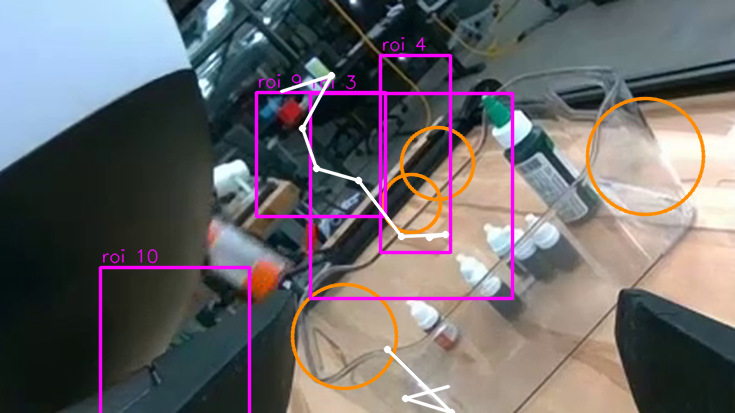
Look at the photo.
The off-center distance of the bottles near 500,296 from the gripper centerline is 3.9 cm right.
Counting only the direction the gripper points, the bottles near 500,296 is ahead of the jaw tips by 21.3 cm.
